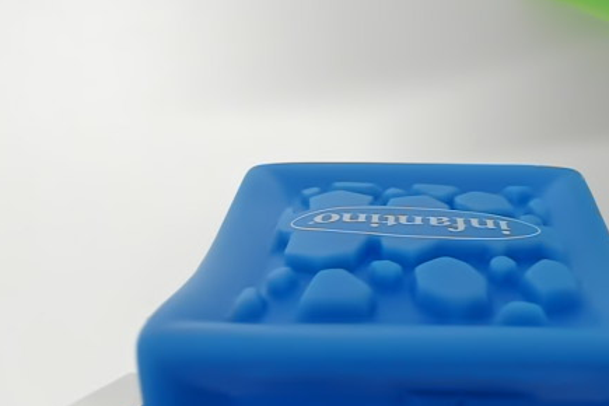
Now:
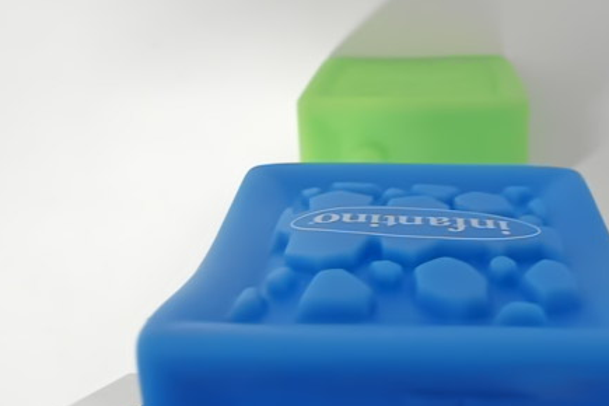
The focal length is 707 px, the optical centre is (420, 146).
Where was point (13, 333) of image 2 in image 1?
out of view
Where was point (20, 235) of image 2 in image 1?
out of view
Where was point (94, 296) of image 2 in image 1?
out of view
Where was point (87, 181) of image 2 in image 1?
out of view
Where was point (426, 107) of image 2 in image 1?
out of view
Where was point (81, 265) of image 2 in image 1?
out of view
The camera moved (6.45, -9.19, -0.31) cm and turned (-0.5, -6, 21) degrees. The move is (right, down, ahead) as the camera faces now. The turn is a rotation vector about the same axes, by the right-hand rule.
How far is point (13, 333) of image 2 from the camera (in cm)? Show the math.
Match in image 1: out of view, so can't triangulate
Depth by eye ≈ 24.2 cm
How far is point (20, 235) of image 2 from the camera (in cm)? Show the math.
Match in image 1: out of view, so can't triangulate
Depth by eye ≈ 23.2 cm
